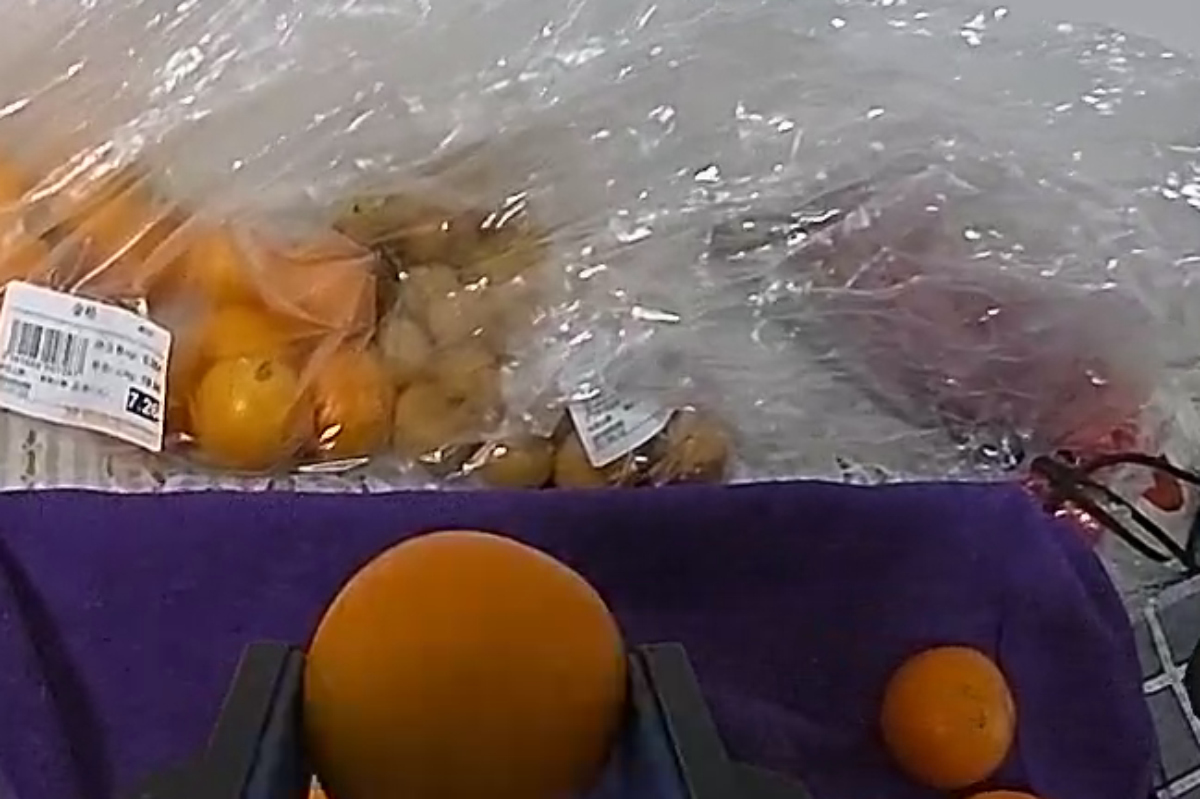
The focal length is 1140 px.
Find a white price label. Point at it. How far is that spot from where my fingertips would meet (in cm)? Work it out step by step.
Where the fingertips would meet: at (458, 685), depth ~ 13.1 cm
White price label: at (65, 359), depth ~ 30.6 cm
Ahead = object depth - fingertip depth = 30.6 - 13.1 = 17.5 cm
Right of the fingertips ~ -11.0 cm
Down from the fingertips ~ -4.3 cm
Straight-line distance = sqrt(ahead**2 + right**2 + down**2) = sqrt(17.5**2 + (-11.0)**2 + (-4.3)**2) = 21.1 cm
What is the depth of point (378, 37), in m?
0.304
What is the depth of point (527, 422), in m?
0.322
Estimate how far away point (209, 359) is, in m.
0.312
